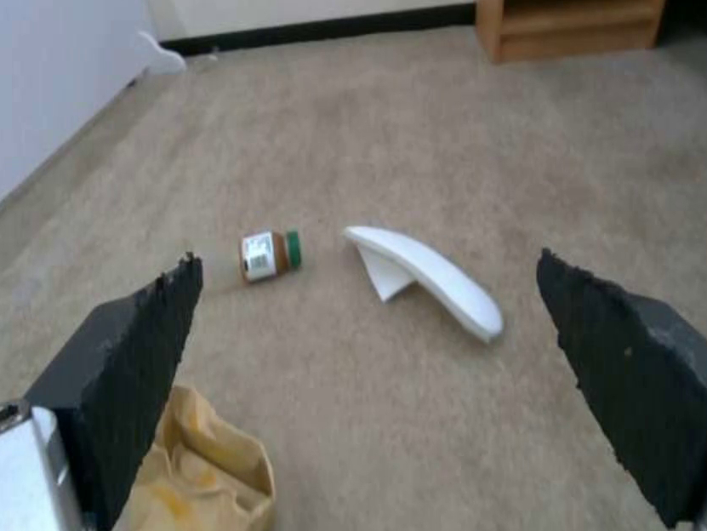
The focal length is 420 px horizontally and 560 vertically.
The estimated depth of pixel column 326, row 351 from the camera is 55.0 cm.
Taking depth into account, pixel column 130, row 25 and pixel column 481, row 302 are 135.6 cm apart.
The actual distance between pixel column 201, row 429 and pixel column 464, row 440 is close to 28.1 cm.
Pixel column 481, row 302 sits 53.1 cm from the camera.
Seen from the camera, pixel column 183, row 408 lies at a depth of 43.9 cm.
